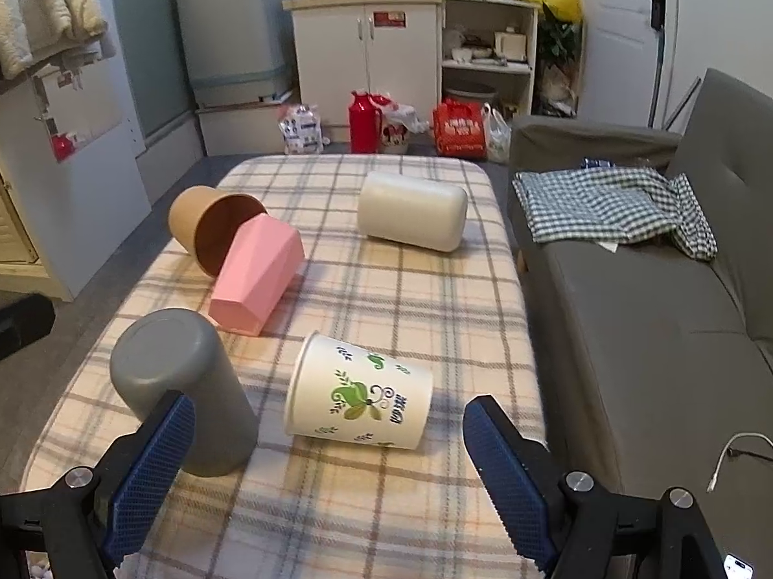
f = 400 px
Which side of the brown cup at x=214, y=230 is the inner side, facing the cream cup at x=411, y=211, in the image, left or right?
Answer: Right
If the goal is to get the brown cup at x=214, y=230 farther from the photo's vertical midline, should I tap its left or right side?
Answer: Right
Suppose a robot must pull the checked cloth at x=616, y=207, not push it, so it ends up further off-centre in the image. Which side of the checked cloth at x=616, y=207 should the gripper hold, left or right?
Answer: Right
